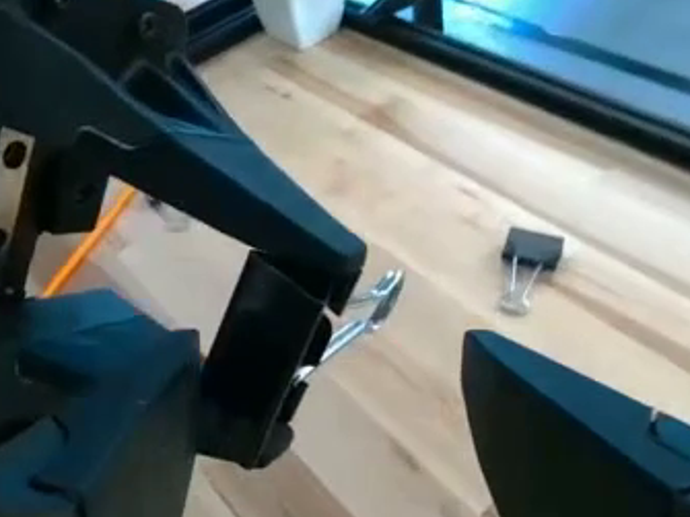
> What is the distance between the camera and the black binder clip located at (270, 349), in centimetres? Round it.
13
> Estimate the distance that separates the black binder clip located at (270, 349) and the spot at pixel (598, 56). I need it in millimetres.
2292
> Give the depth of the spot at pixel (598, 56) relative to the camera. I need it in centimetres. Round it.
217
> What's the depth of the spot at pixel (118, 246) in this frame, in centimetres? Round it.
48
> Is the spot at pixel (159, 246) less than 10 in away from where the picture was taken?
no
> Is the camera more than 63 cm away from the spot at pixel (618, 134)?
no
